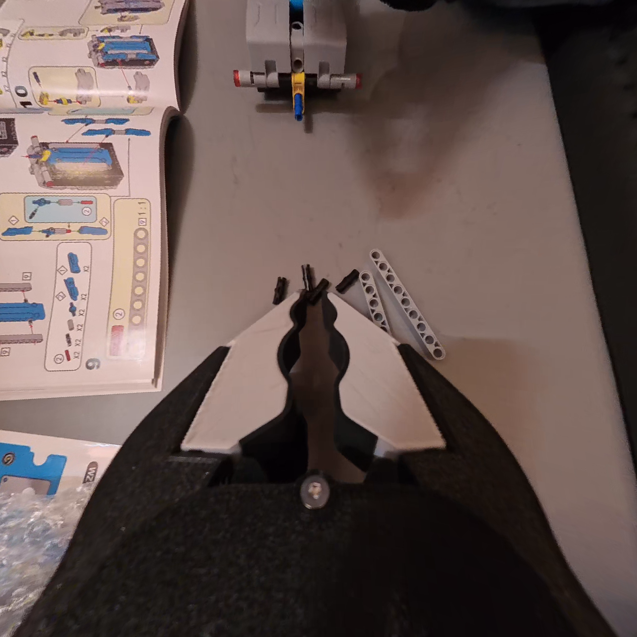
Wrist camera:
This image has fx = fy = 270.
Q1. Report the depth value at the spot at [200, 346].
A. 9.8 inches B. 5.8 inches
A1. B. 5.8 inches

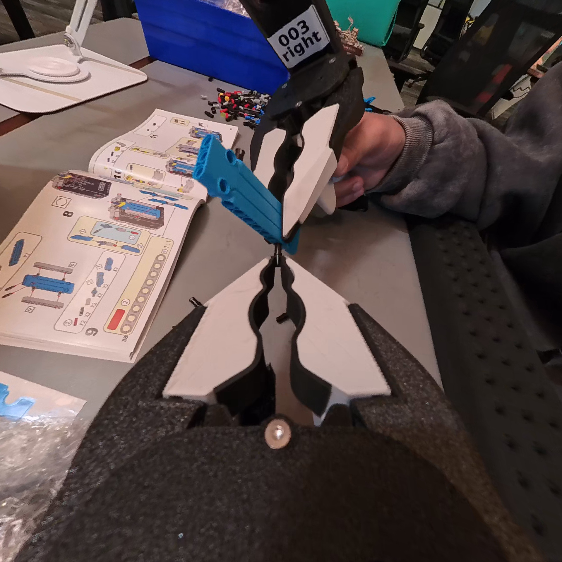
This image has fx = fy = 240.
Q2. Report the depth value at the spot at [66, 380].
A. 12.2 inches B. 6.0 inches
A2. B. 6.0 inches

